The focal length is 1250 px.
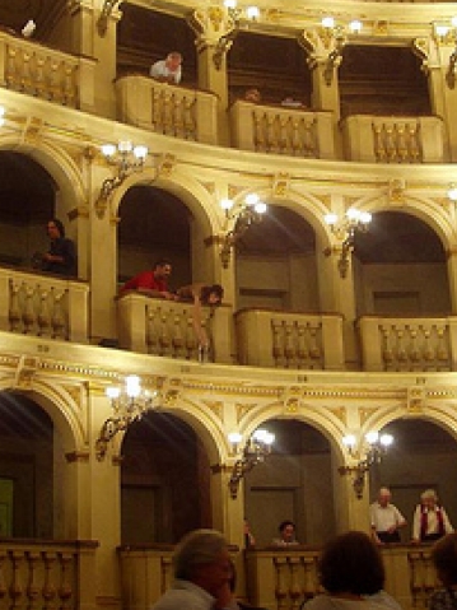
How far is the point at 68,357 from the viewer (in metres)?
18.8

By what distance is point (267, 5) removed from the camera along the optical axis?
76.1 feet

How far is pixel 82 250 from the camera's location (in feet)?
65.6

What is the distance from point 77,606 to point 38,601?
0.59 m

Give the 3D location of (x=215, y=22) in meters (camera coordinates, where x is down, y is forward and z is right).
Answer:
(-5.19, 22.73, -0.24)

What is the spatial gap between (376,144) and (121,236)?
5030 millimetres

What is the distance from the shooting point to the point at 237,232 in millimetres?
21713

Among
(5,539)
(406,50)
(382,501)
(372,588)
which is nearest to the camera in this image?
(372,588)

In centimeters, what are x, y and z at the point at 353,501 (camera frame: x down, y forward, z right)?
(322, 2091, 206)

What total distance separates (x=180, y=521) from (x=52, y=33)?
9064mm

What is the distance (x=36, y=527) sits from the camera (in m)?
21.6

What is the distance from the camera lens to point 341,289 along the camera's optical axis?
22097 millimetres

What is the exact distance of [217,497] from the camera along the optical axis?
796 inches

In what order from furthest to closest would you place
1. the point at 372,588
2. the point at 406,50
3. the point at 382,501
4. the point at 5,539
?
the point at 406,50, the point at 382,501, the point at 5,539, the point at 372,588

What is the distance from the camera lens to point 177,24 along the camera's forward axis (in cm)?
2412

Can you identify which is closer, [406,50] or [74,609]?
[74,609]

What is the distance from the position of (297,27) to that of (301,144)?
251 centimetres

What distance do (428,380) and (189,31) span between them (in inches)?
331

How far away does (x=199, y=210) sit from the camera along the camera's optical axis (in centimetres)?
2151

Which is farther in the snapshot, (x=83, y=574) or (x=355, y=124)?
(x=355, y=124)

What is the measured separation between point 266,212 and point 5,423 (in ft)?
19.6

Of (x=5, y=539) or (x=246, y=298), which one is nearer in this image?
(x=5, y=539)

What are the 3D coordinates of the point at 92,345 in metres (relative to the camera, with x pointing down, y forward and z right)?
(0.61, 19.17, -2.06)
